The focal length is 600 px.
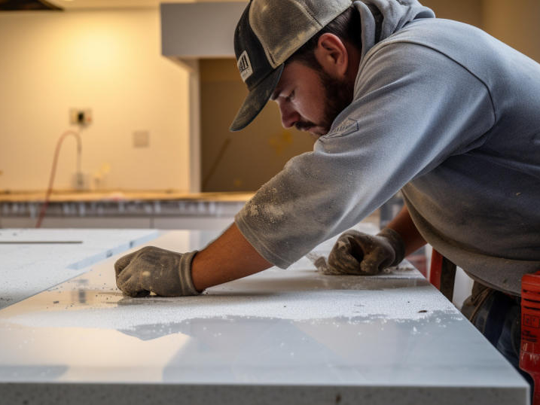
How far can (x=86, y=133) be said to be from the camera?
4.79m

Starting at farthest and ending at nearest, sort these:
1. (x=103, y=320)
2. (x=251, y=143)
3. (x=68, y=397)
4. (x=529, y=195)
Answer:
(x=251, y=143) → (x=529, y=195) → (x=103, y=320) → (x=68, y=397)

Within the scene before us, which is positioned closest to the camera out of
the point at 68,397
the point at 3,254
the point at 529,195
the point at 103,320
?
the point at 68,397

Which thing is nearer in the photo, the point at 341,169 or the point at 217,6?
the point at 341,169

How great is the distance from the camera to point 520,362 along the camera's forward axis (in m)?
0.95

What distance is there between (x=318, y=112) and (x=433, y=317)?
1.55 feet

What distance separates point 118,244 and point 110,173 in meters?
3.25

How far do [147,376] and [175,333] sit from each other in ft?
0.52

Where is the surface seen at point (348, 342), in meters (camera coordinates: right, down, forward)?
(0.08, 0.15, 0.65)

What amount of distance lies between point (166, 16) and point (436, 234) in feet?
7.65

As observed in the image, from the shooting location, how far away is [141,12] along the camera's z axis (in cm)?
472

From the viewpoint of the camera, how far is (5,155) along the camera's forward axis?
4.85 m

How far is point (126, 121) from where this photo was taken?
4776 millimetres

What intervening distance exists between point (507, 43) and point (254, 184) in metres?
1.89

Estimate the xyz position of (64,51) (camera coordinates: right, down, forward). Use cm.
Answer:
(-165, -121, 478)

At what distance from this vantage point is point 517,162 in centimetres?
98

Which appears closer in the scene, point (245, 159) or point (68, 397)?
point (68, 397)

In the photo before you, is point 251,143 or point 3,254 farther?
point 251,143

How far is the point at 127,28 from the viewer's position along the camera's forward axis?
474cm

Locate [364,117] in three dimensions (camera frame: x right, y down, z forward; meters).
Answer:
(0.13, -0.12, 0.82)

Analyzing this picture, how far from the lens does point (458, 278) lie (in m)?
2.32

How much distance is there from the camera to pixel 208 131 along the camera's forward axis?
4258mm

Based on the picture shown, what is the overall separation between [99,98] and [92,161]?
20.0 inches
